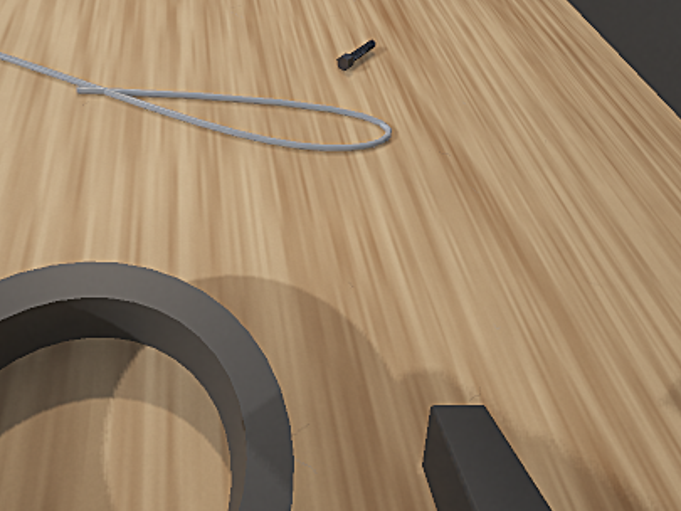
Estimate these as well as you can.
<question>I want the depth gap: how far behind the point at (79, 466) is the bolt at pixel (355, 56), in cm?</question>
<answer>Depth difference is 14.3 centimetres.</answer>
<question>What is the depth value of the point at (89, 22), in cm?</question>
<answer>The point at (89, 22) sits about 23.0 centimetres away.</answer>
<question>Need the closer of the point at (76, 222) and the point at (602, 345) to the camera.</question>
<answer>The point at (76, 222), by the look of it.</answer>
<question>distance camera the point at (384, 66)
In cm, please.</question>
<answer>About 28.6 centimetres.</answer>
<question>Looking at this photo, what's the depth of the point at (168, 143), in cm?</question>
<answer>About 20.1 centimetres.</answer>
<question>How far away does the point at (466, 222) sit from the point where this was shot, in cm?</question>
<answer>I'd say 22.9 centimetres.</answer>
